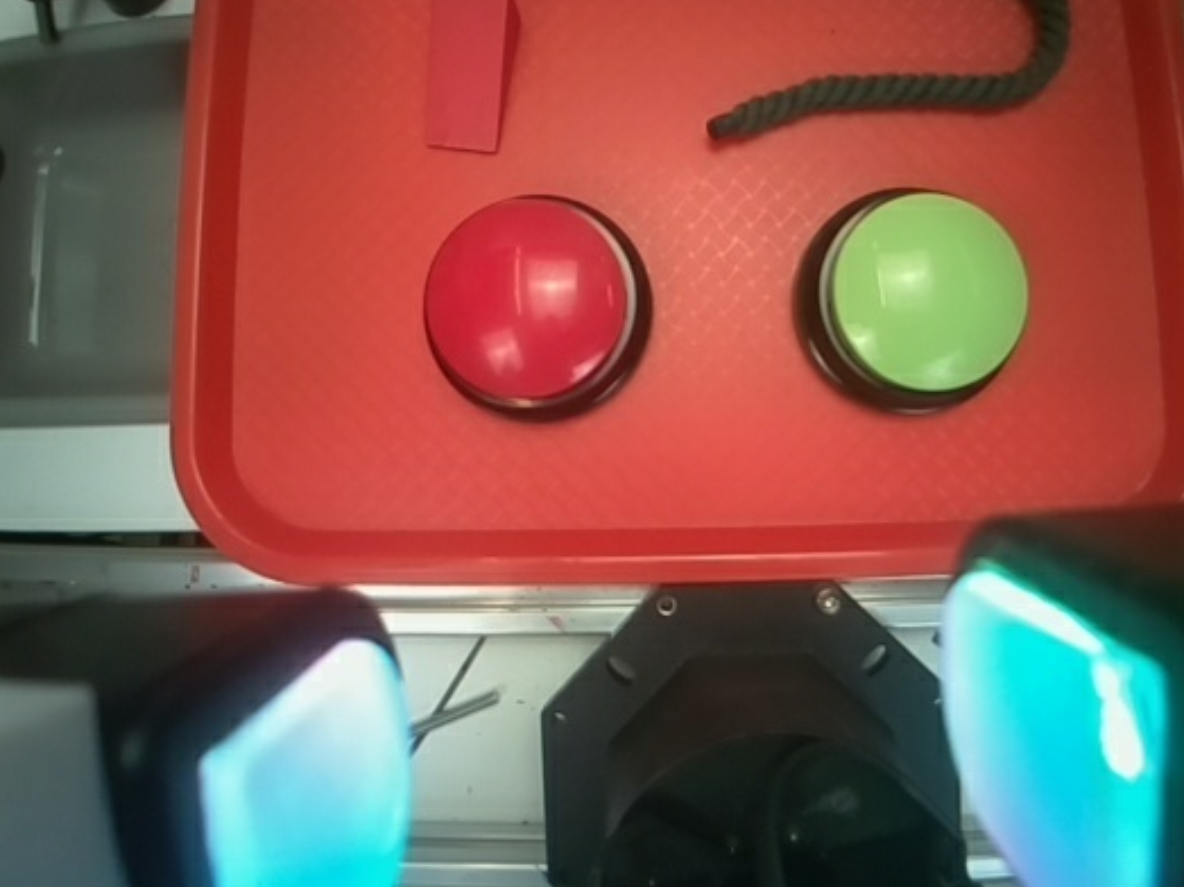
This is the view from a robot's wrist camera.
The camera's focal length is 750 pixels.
If the screen darkens row by row starting at the top, which of the wedge or the red button located at (535, 299) goes dark first?
a: the wedge
b: the red button
a
Where, right or left, would the tray located at (245, 492) be in a top-bottom flipped copy of the picture?
a: right
b: left
b
